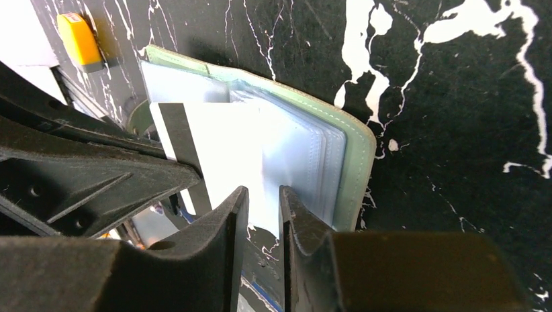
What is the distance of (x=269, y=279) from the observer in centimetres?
25.5

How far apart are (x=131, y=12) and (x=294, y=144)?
17.6cm

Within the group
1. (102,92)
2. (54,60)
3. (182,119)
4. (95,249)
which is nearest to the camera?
(95,249)

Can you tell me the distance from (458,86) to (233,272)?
0.102 m

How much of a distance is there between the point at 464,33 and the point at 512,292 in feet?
0.234

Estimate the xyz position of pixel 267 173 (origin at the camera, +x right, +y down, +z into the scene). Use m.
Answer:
(-0.004, 0.009, 0.155)

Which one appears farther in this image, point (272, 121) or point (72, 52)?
point (72, 52)

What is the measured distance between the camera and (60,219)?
0.156 metres

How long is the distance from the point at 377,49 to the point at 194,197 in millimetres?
135

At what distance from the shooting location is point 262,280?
26.9 cm

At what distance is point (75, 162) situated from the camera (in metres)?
0.139

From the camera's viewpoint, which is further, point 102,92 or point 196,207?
point 102,92

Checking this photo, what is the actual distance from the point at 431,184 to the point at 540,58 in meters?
0.049

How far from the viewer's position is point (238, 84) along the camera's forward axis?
149mm

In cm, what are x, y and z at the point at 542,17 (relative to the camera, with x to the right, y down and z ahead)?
(6.1, -3.1, 6.6)

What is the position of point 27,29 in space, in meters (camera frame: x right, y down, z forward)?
(-0.419, -0.214, 0.488)

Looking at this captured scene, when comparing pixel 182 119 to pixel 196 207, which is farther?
pixel 196 207

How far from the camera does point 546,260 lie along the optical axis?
0.285 feet

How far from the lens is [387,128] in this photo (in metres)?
0.106

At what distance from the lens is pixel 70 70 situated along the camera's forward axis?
1.529ft

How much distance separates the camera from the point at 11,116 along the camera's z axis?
0.141m

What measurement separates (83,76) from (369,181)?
0.453m

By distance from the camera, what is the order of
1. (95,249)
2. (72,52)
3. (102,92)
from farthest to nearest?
(102,92)
(72,52)
(95,249)
